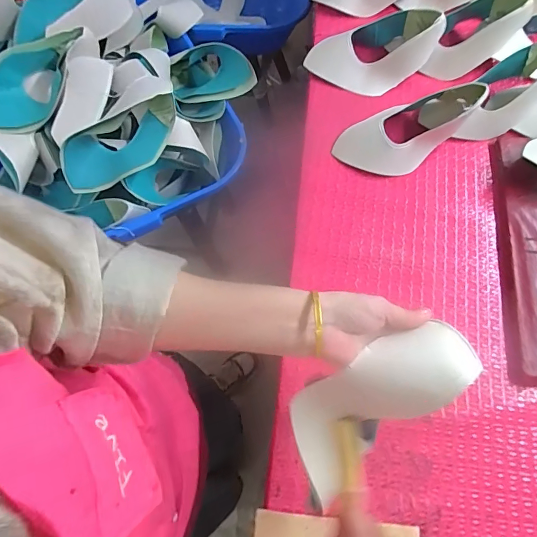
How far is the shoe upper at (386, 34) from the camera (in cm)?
71.9
